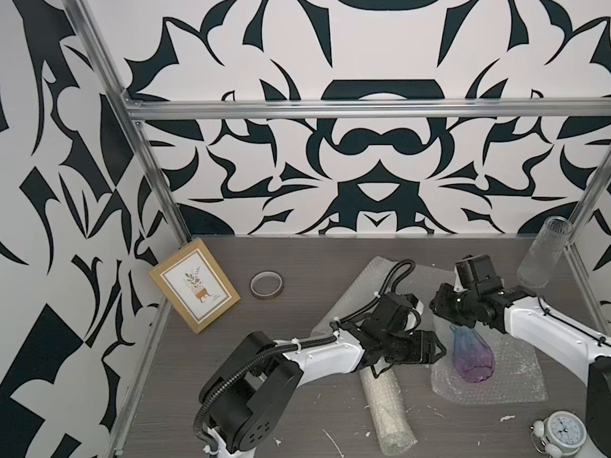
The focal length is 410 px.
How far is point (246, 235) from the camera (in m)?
1.27
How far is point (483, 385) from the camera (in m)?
0.93
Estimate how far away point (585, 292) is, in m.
1.16
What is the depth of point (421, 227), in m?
1.25
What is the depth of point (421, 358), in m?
0.80
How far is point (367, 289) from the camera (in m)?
1.01
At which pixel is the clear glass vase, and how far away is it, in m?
(537, 265), 1.090 m
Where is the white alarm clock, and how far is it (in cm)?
(562, 433), 82.6 cm
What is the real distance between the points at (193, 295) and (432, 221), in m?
0.71
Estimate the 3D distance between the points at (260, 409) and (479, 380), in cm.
57.9
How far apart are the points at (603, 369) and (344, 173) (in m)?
0.81
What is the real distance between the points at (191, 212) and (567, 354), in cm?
104.9
